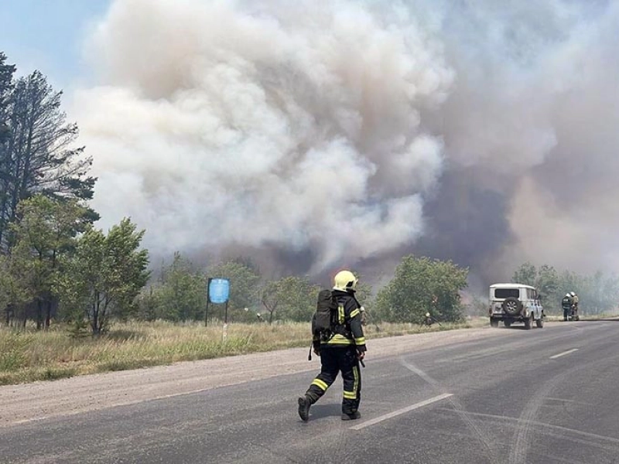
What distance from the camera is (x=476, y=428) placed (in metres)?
5.50

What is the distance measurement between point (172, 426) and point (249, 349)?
890 cm

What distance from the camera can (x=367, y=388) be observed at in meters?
7.93

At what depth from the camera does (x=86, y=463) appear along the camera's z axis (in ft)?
14.0

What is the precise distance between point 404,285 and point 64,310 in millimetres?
30471

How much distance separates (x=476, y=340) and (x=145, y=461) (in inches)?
575

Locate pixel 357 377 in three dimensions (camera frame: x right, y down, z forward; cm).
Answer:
(53, 163, 591)

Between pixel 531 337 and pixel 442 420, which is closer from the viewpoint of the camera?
pixel 442 420

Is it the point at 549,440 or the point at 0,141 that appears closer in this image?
the point at 549,440

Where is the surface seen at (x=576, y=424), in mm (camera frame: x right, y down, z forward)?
(2900, 2100, 5682)

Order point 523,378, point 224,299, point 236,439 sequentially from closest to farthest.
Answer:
point 236,439 → point 523,378 → point 224,299

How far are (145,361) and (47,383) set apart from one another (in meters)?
2.68

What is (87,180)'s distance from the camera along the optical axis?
37.7 meters

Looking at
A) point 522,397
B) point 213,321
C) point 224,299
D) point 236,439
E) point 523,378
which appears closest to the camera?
point 236,439

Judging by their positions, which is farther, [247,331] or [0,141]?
[0,141]

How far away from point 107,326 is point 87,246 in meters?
2.93

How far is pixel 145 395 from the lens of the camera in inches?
291

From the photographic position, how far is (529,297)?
24.7 meters

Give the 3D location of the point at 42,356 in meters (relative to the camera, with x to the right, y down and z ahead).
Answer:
(-5.60, 2.61, 11.25)

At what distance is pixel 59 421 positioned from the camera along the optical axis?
5737 mm

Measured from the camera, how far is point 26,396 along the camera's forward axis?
7.37 metres

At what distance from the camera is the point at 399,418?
5858mm

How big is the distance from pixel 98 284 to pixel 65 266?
2.87 meters
